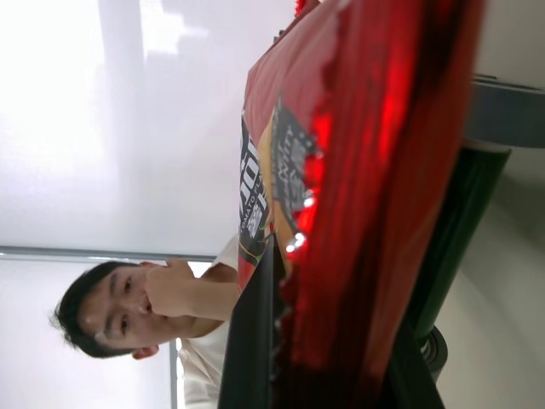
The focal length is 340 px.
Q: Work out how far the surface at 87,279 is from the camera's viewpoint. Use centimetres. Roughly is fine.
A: approximately 59 cm
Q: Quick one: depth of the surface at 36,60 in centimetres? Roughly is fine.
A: approximately 78 cm
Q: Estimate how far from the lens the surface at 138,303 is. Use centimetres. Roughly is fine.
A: approximately 56 cm
